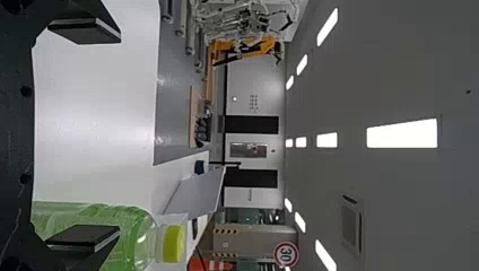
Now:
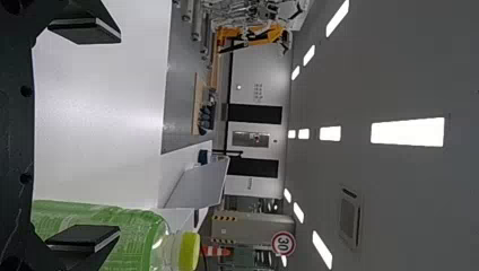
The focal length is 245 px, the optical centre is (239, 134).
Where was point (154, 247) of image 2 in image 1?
[139, 241]
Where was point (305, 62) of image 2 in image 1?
[299, 71]
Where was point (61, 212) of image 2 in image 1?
[48, 210]
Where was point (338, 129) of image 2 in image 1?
[334, 135]
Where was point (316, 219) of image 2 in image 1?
[318, 228]
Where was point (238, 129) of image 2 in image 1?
[236, 140]
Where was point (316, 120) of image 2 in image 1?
[313, 128]
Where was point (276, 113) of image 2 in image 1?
[272, 123]
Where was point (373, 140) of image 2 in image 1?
[369, 145]
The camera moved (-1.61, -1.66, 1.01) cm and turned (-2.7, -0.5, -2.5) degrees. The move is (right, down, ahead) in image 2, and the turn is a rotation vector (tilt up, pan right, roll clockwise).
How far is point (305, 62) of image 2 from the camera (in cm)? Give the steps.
In image 1: (299, 71)
Lens distortion: small
Corrected for the turn = (299, 71) rotated by (2.7, 0.5, 2.5) degrees = (305, 61)
Disparity in y = 61 - 62 = -1 px, too small to triangulate
Estimated depth ≈ 767.0 cm
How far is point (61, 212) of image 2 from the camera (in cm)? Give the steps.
In image 1: (48, 210)
Lens distortion: small
Corrected for the turn = (48, 210) rotated by (2.7, 0.5, 2.5) degrees = (51, 189)
Disparity in y = 189 - 212 = -23 px
Pixels from centre = 189 - 134 = 55 px
Depth = (focal length · move down - pixels from centre · move ahead) / disparity = (245 · (-1.66) - 55 · 1.01) / (-23) = (-406.7 - 55.55) / (-23) = -462.25 / (-23) = 20.1 cm
